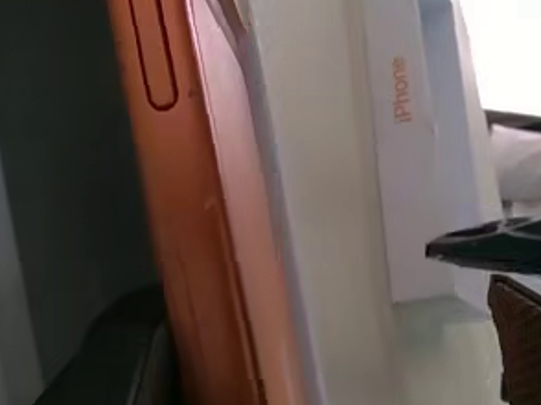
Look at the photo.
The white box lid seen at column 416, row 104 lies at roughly 34.2 cm from the camera.
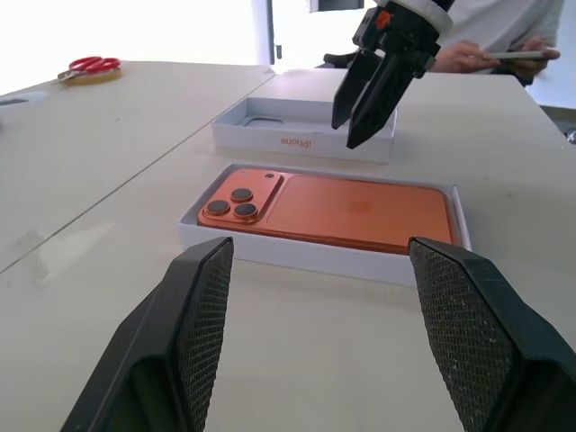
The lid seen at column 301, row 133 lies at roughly 34.4 cm from the camera.
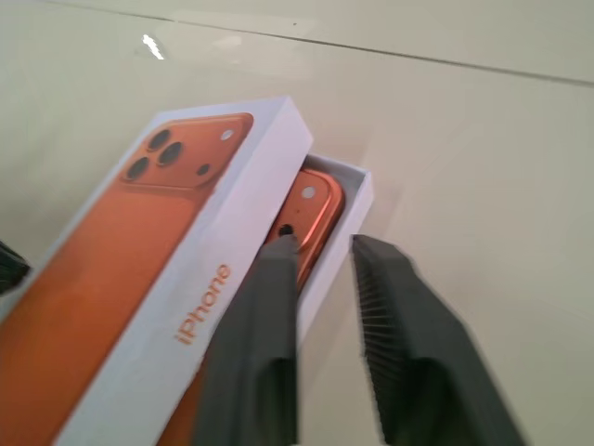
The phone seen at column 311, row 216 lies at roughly 14.5 cm from the camera.
